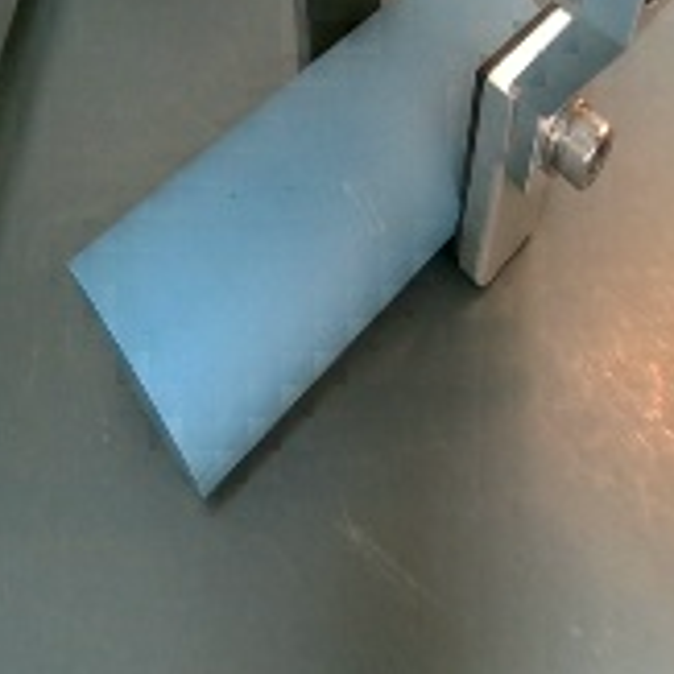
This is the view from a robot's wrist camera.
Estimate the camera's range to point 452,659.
0.106 m
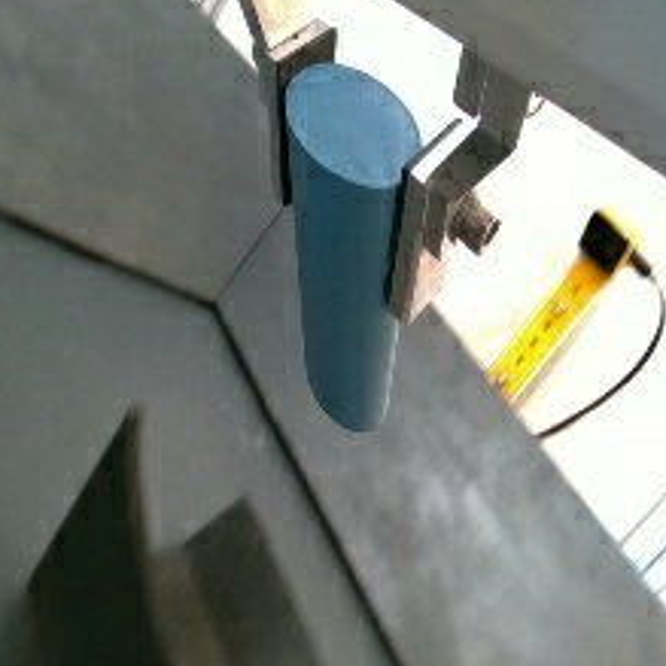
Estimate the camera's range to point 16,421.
0.230 m
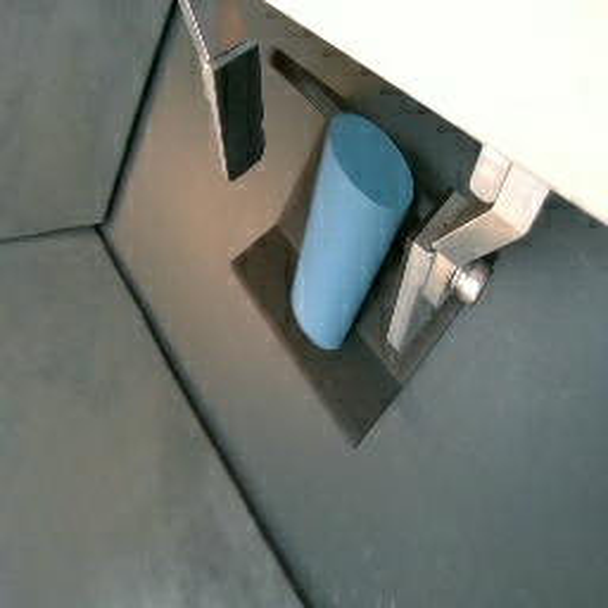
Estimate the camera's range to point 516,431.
0.198 m
